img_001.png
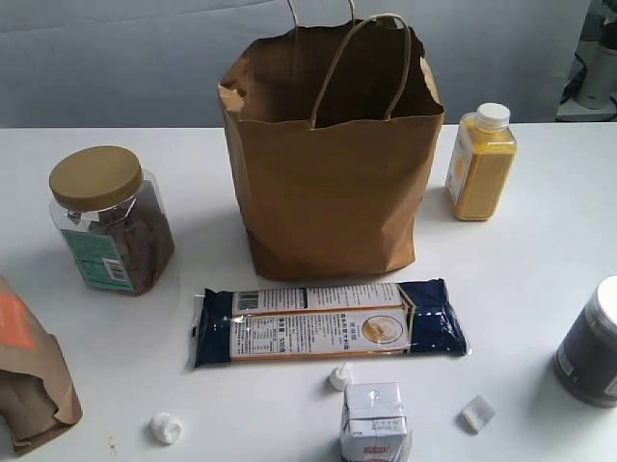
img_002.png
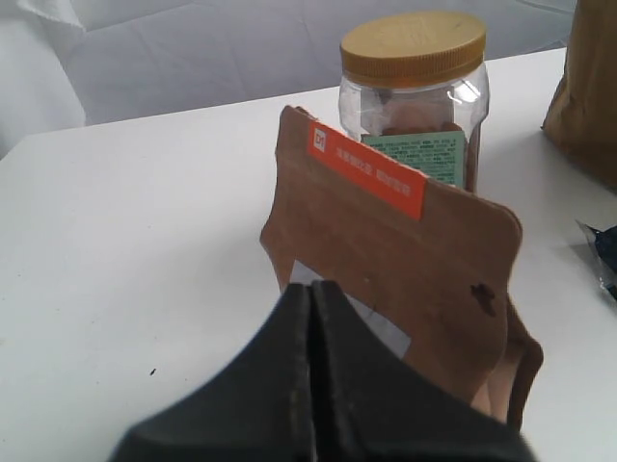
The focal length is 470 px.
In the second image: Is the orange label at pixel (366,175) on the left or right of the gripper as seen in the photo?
right

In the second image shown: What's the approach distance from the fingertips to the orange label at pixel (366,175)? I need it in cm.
6.3 centimeters

